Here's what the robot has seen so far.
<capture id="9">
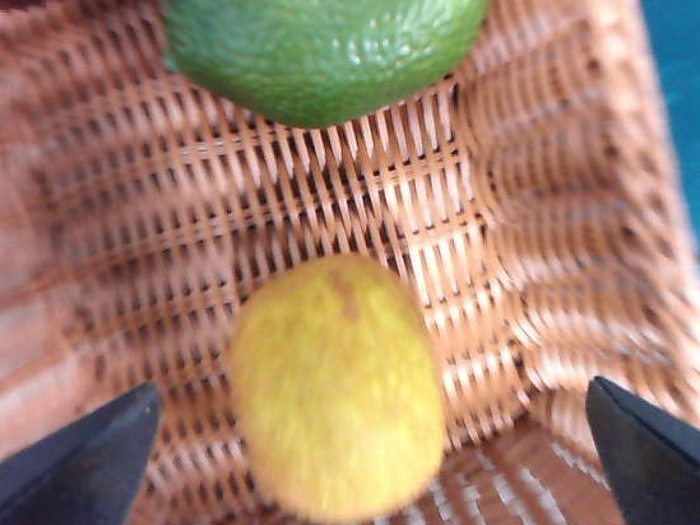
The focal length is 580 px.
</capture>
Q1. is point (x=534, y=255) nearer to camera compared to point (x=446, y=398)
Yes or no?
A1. Yes

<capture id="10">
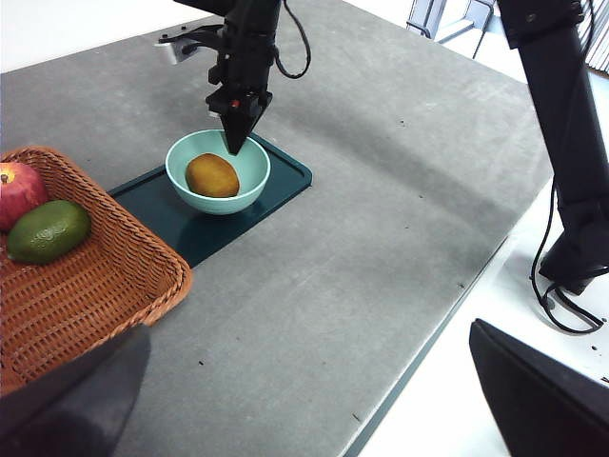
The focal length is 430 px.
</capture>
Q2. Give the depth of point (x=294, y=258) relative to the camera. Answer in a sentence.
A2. The camera sees point (x=294, y=258) at a depth of 20.9 inches.

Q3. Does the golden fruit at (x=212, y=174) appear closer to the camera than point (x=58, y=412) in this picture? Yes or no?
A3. No

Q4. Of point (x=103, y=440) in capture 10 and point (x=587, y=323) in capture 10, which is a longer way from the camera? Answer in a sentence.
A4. For point (x=103, y=440) in capture 10 versus point (x=587, y=323) in capture 10, the deeper object is point (x=587, y=323) in capture 10.

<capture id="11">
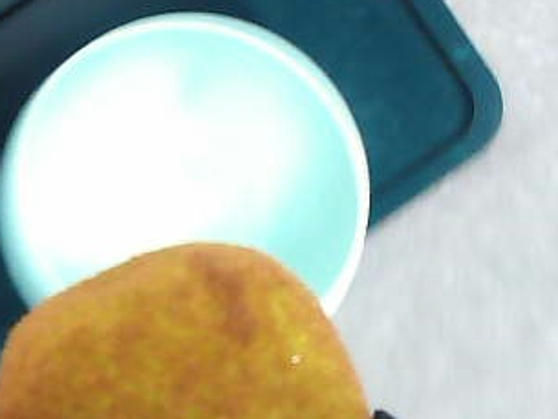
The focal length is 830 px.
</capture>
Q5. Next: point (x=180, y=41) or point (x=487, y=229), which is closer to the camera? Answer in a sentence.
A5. Comparing point (x=180, y=41) with point (x=487, y=229), the nearer to the camera is point (x=180, y=41).

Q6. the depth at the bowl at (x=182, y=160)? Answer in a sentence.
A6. From where the picture was taken, the bowl at (x=182, y=160) is about 12.4 inches away.

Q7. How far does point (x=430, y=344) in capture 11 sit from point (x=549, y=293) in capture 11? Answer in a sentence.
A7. In the real scene, point (x=549, y=293) in capture 11 and point (x=430, y=344) in capture 11 are separated by 2.1 inches, point to point.

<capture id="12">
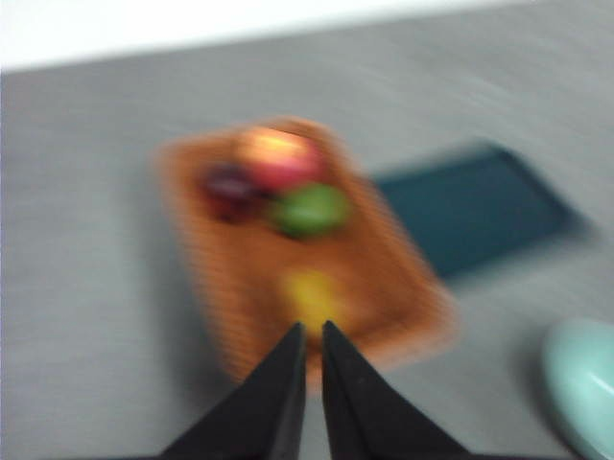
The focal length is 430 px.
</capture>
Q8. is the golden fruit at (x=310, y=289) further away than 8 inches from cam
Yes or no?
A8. Yes

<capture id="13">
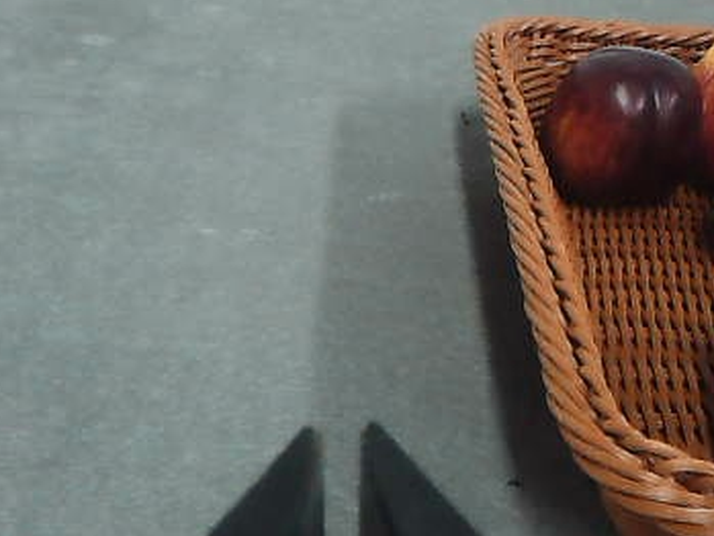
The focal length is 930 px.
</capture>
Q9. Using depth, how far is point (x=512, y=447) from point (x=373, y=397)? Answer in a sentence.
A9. The straight-line distance between point (x=512, y=447) and point (x=373, y=397) is 1.8 inches.

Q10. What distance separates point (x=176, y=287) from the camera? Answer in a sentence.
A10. The distance from the camera to point (x=176, y=287) is 13.4 inches.

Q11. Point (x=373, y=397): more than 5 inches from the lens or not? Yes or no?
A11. Yes

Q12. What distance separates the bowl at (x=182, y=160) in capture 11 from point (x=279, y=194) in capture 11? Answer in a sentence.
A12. The vector from the bowl at (x=182, y=160) in capture 11 to point (x=279, y=194) in capture 11 has a length of 1.6 inches.

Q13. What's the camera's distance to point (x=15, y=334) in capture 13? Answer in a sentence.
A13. The camera depth at point (x=15, y=334) in capture 13 is 12.3 inches.

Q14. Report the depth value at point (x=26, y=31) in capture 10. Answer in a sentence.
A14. The camera sees point (x=26, y=31) in capture 10 at a depth of 28.0 inches.

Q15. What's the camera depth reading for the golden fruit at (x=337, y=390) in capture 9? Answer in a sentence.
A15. The range from the camera to the golden fruit at (x=337, y=390) in capture 9 is 5.6 inches.

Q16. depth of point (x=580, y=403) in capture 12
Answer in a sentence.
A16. Point (x=580, y=403) in capture 12 sits 15.6 inches from the camera.

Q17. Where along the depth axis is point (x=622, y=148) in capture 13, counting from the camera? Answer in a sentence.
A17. From the lens, point (x=622, y=148) in capture 13 is about 14.4 inches away.

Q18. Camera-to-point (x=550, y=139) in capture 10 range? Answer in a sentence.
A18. The estimated depth of point (x=550, y=139) in capture 10 from the camera is 18.3 inches.

